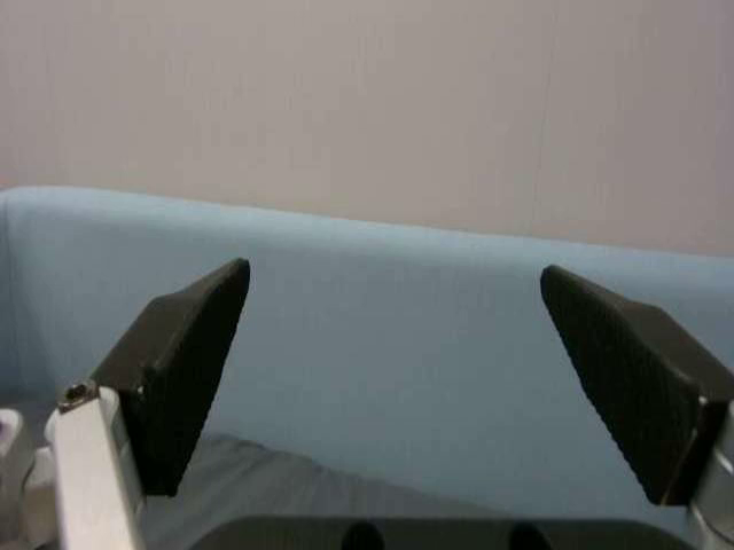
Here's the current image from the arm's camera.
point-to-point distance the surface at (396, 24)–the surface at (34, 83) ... 90.1 cm
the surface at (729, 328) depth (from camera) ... 53.4 cm
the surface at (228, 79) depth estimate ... 79.9 cm
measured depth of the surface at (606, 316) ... 9.6 cm
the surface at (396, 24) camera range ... 69.6 cm
